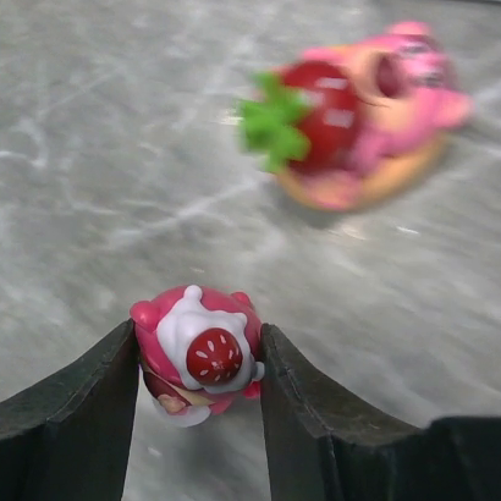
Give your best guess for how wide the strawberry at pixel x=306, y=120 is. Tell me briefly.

Something like 3.1 cm.

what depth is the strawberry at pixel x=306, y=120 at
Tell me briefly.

12.3 cm from the camera.

